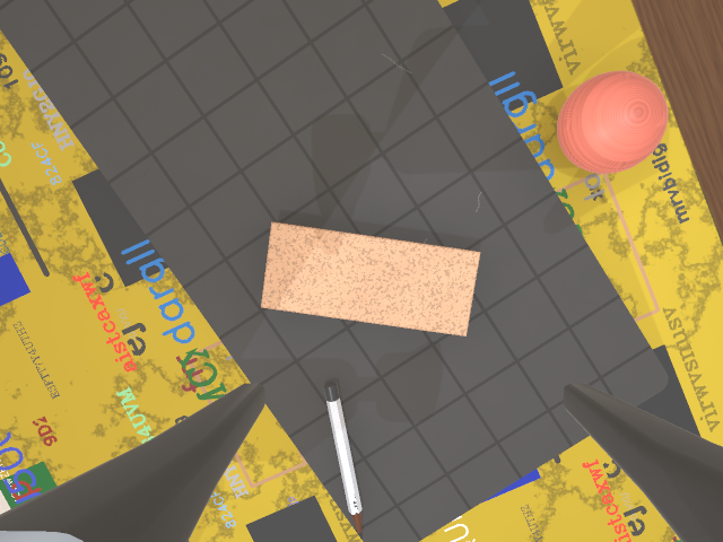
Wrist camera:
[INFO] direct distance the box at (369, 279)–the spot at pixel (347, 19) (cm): 16.2
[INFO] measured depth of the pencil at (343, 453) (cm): 31.2
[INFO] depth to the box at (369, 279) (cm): 28.9
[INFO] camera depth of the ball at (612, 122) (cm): 24.9
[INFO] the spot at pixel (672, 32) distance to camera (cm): 107.5
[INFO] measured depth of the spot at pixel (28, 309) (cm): 31.2
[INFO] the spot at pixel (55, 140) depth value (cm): 30.1
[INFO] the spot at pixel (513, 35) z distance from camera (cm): 29.6
